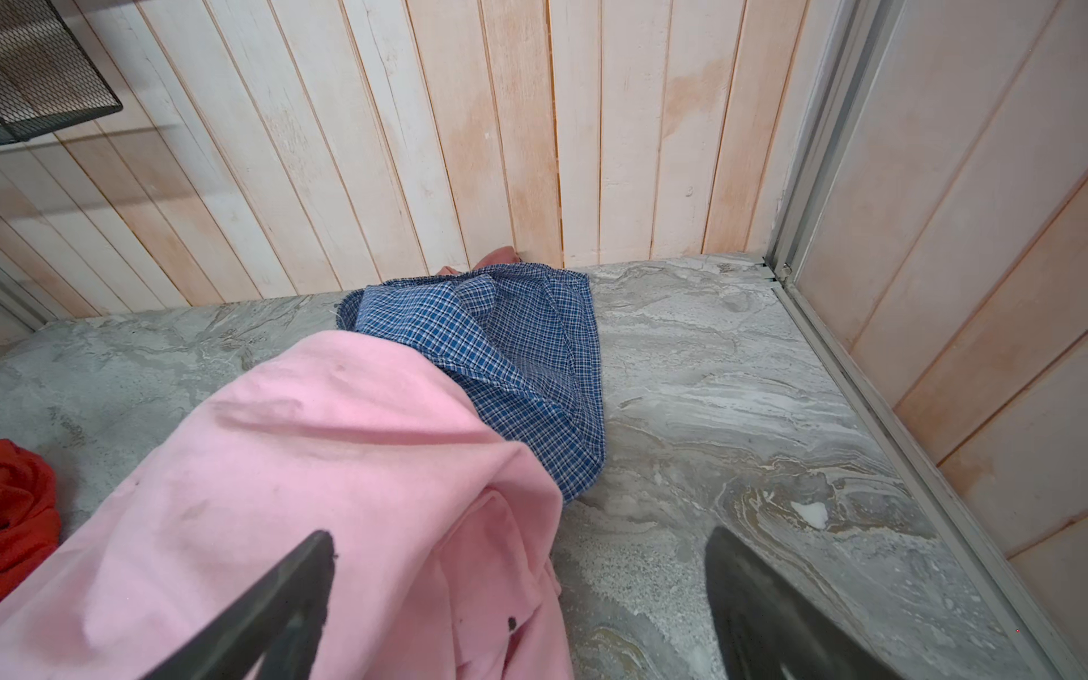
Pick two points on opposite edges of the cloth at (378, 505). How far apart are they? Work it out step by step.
True size ≈ 21.7 cm
Endpoints: (102, 505), (561, 505)
Apparent size = 561 - 102 = 459 px
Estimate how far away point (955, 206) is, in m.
0.294
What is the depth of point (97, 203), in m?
0.529
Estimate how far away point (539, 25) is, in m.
0.377
